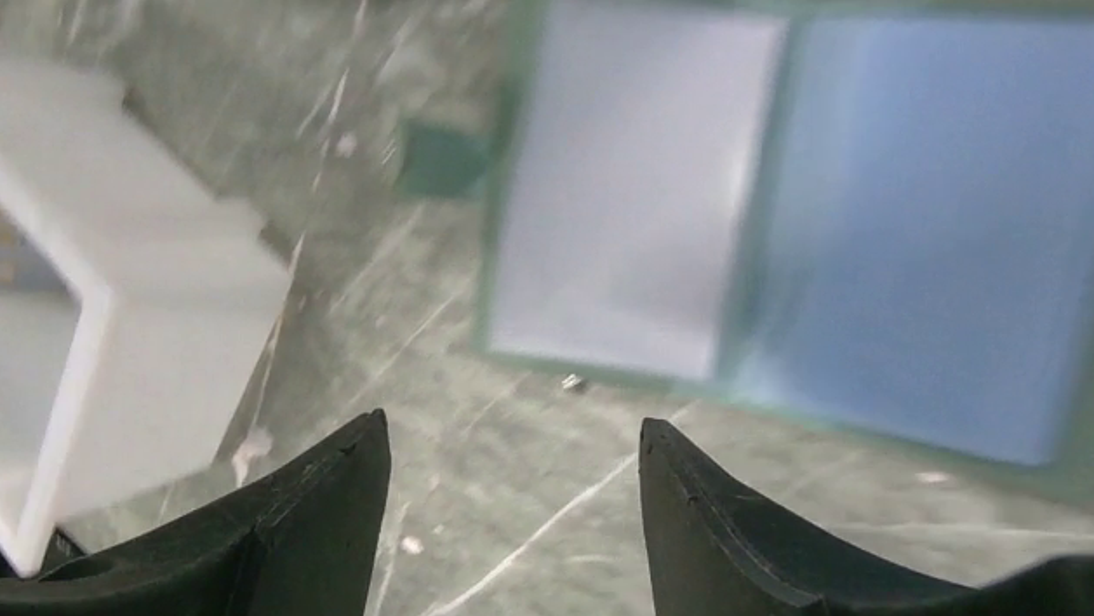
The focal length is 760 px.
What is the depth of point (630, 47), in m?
0.186
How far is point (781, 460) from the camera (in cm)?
20.4
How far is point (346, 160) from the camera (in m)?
0.256
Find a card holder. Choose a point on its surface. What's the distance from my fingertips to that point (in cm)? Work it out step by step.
Where the fingertips would meet: pixel (509, 432), depth: about 14.9 cm
Card holder: pixel (832, 220), depth: about 17.9 cm
Ahead = object depth - fingertip depth = 17.9 - 14.9 = 3.0 cm
Right of the fingertips: about 7.6 cm
Down from the fingertips: about -4.7 cm
Straight-line distance = sqrt(ahead^2 + right^2 + down^2) = sqrt(3.0^2 + 7.6^2 + (-4.7)^2) = 9.4 cm
